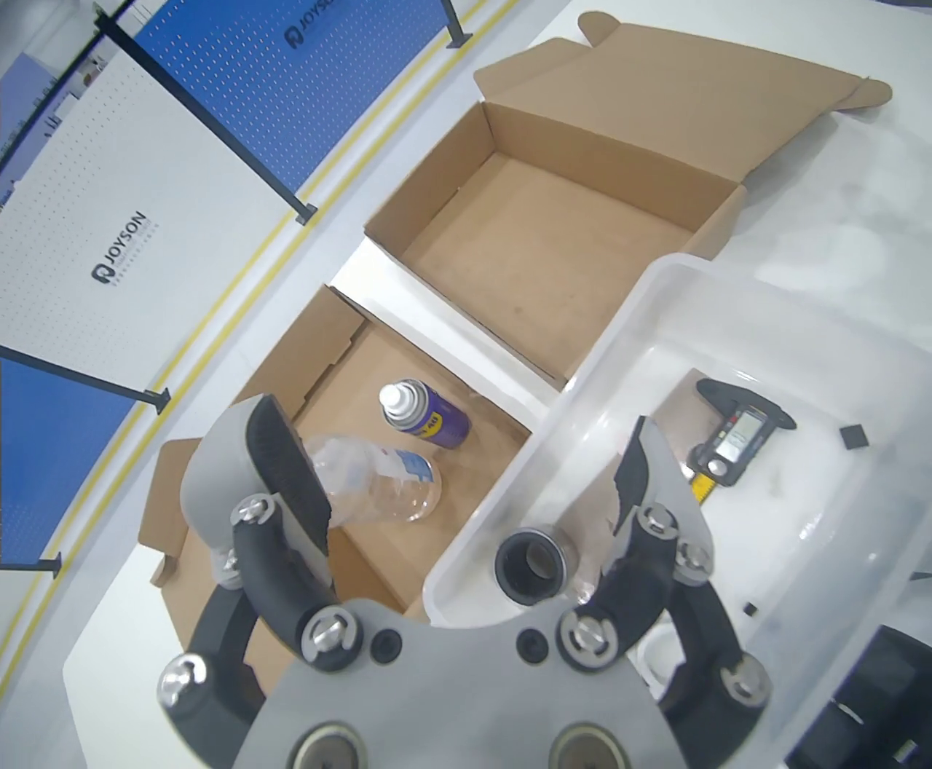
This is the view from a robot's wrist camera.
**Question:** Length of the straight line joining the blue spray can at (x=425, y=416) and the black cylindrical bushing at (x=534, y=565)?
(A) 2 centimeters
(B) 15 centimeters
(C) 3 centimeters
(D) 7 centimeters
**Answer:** (B) 15 centimeters

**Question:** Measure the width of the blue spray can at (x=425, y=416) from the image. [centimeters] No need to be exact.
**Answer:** 4 centimeters.

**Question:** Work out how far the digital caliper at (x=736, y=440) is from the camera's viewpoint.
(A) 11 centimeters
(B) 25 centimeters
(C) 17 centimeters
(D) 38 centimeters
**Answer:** (B) 25 centimeters

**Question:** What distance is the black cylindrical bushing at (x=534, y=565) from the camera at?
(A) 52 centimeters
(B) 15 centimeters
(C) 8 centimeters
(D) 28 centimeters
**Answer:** (D) 28 centimeters

